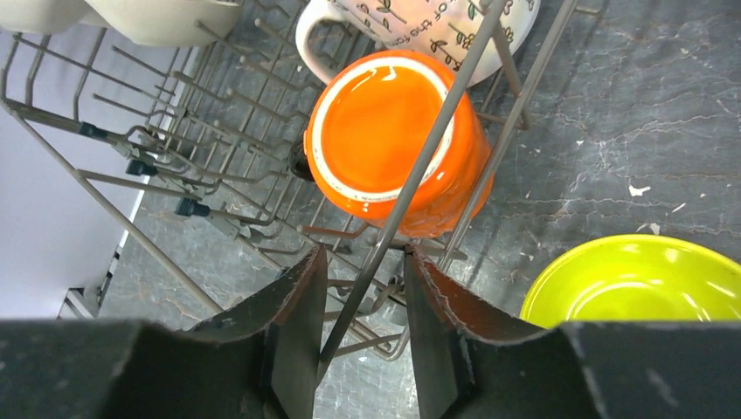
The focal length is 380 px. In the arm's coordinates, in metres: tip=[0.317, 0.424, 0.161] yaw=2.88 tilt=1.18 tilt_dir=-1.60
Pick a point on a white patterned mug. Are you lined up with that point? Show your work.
White patterned mug: pixel (431, 26)
Where the gripper would land if it went straight down: (463, 274)
Offset right in the picture ≈ 0.018 m (measured in the arm's xy plane; from this camera angle, the point appears left of the landing spot)
Offset up in the picture ≈ 0.128 m
Picture right, in the arm's axes = (cos(yaw), sin(yaw)) = (cos(2.88), sin(2.88)) = (-0.966, 0.259)
Picture up, in the arm's axes = (-sin(yaw), cos(yaw)) = (-0.259, -0.966)
Move = offset right × picture right + offset up × picture up = 0.018 × (-0.966, 0.259) + 0.128 × (-0.259, -0.966) = (-0.051, -0.119) m
Goal = tip + move = (0.317, 0.424) + (-0.051, -0.119) = (0.266, 0.305) m
Distance to move = √((-0.051)² + (-0.119)²) = 0.129 m
Lined up (within 0.02 m)? 0.129 ≥ 0.02, so no
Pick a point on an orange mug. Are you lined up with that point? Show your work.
Orange mug: pixel (379, 104)
Where the gripper would land if it went straight down: (463, 274)
Offset right in the picture ≈ -0.003 m
Offset up in the picture ≈ 0.075 m
Picture right, in the arm's axes = (cos(yaw), sin(yaw)) = (cos(2.88), sin(2.88)) = (-0.966, 0.259)
Picture up, in the arm's axes = (-sin(yaw), cos(yaw)) = (-0.259, -0.966)
Move = offset right × picture right + offset up × picture up = -0.003 × (-0.966, 0.259) + 0.075 × (-0.259, -0.966) = (-0.017, -0.073) m
Goal = tip + move = (0.317, 0.424) + (-0.017, -0.073) = (0.300, 0.351) m
Distance to move = √((-0.017)² + (-0.073)²) = 0.075 m
Lined up (within 0.02 m)? 0.075 ≥ 0.02, so no
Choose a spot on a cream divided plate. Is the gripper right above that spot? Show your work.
Cream divided plate: pixel (155, 22)
Where the gripper would land if it went straight down: (463, 274)
Offset right in the picture ≈ -0.179 m
Offset up in the picture ≈ 0.182 m
Picture right, in the arm's axes = (cos(yaw), sin(yaw)) = (cos(2.88), sin(2.88)) = (-0.966, 0.259)
Picture up, in the arm's axes = (-sin(yaw), cos(yaw)) = (-0.259, -0.966)
Move = offset right × picture right + offset up × picture up = -0.179 × (-0.966, 0.259) + 0.182 × (-0.259, -0.966) = (0.126, -0.222) m
Goal = tip + move = (0.317, 0.424) + (0.126, -0.222) = (0.443, 0.202) m
Distance to move = √(0.126² + (-0.222)²) = 0.255 m
Lined up (within 0.02 m)? 0.255 ≥ 0.02, so no
